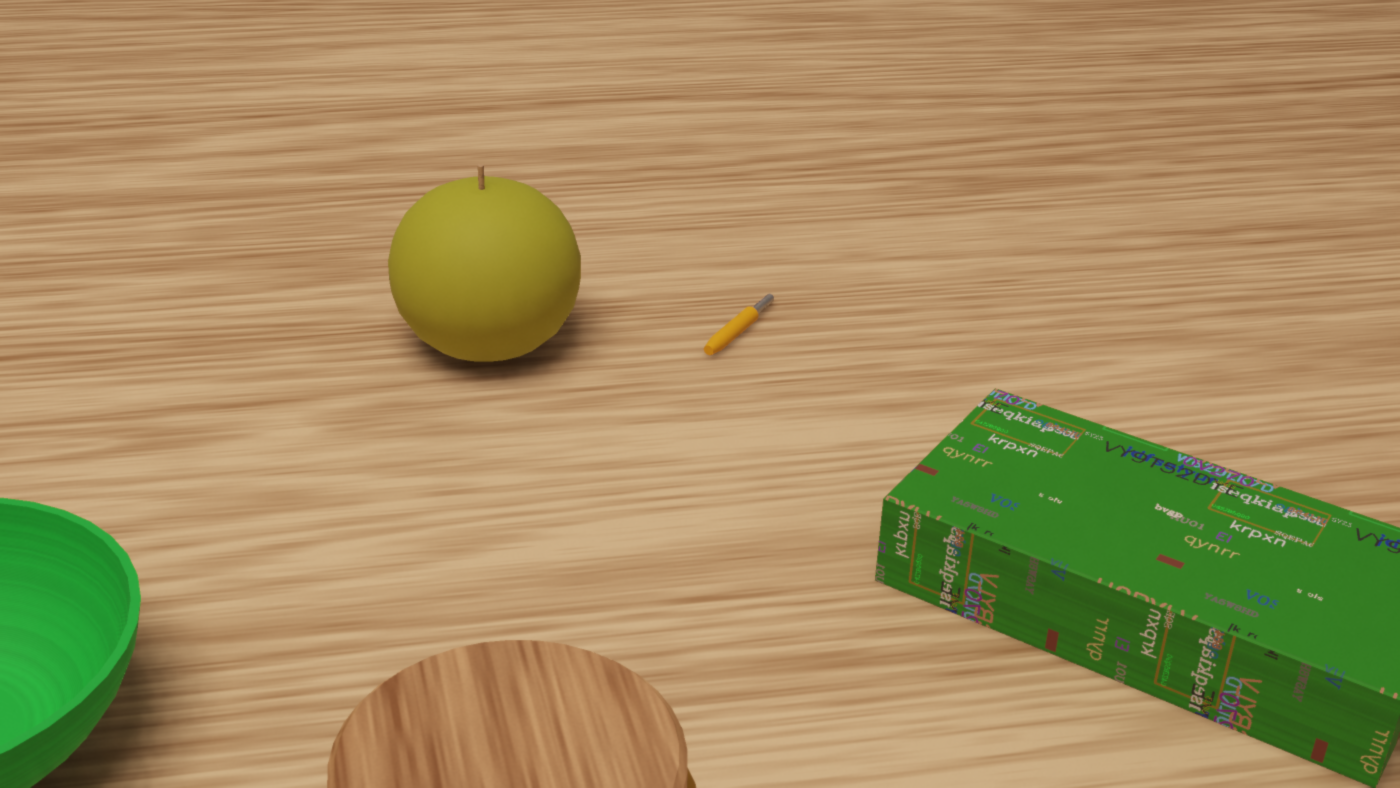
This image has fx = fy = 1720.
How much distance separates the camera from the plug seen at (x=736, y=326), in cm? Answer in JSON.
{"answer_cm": 74.0}
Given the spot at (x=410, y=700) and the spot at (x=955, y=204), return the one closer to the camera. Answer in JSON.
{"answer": "spot at (x=410, y=700)"}
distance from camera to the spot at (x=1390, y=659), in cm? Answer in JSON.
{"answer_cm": 51.9}
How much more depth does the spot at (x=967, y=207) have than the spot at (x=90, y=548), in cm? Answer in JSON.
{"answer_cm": 31.6}
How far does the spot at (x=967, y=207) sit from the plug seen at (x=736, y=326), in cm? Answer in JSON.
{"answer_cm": 17.9}
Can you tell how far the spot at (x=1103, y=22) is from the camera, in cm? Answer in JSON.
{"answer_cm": 109.0}
